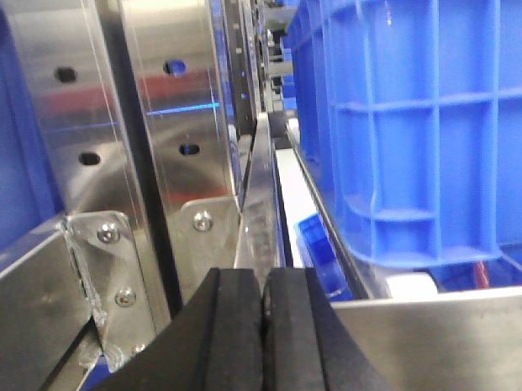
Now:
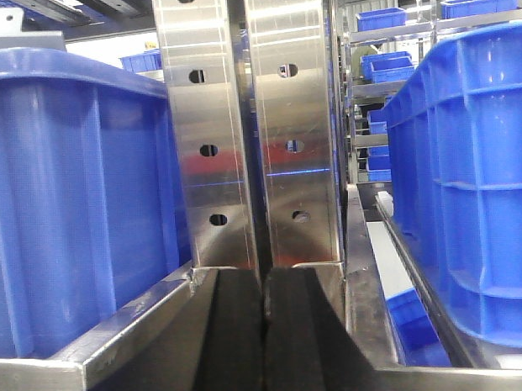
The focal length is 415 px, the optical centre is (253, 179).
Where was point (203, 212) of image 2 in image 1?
[70, 151]
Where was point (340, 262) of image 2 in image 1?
[235, 196]
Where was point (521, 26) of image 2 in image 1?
out of view
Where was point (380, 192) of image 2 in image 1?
[291, 120]
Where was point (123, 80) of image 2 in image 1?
out of view
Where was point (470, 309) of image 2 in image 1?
[362, 234]
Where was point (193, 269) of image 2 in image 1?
[67, 217]
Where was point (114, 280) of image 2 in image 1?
out of view
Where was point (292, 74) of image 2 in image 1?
out of view
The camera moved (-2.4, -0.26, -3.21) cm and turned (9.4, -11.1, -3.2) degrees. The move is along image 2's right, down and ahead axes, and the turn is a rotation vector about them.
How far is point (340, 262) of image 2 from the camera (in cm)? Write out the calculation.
In image 1: (235, 196)
Lens distortion: small
Corrected for the turn = (235, 196) rotated by (-9.4, 11.1, 3.2) degrees = (314, 267)
Disparity in x = 314 - 340 = -26 px
Pixels from centre = 314 - 253 = 61 px
Depth = (focal length × move right - pixels from centre × move ahead) / disparity = (415 × (-2.4) - 61 × (-3.21)) / (-26) = (-996 - (-195.81)) / (-26) = -800.19 / (-26) = 30.8 cm
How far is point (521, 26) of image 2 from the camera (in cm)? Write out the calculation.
In image 1: out of view, so can't triangulate
Estimated depth ≈ 20.8 cm
